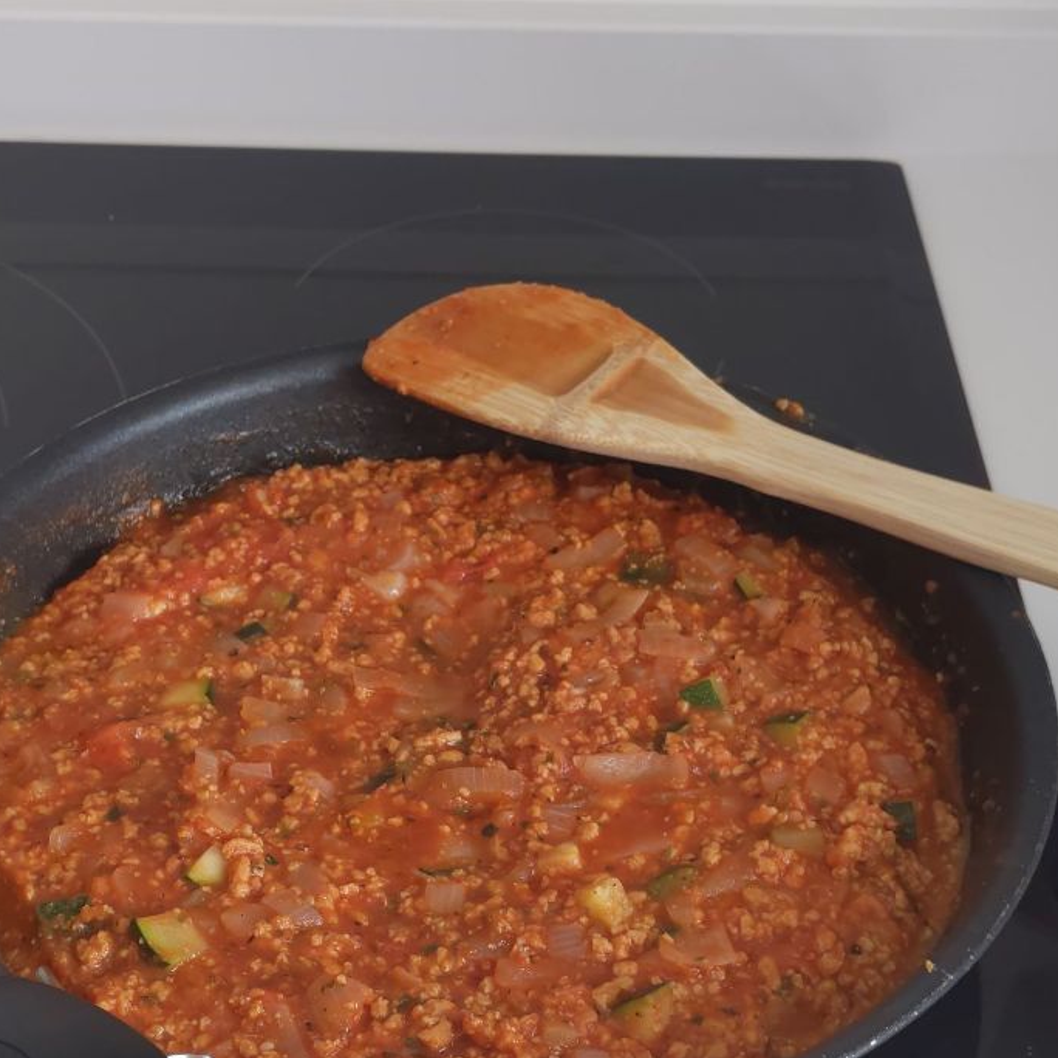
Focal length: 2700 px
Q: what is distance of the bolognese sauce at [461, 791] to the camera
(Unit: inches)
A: roughly 26.3 in
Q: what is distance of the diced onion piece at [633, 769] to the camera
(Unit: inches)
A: roughly 26.4 in
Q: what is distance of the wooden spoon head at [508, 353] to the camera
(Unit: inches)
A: roughly 29.1 in
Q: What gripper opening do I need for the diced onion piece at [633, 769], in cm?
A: roughly 0.8 cm
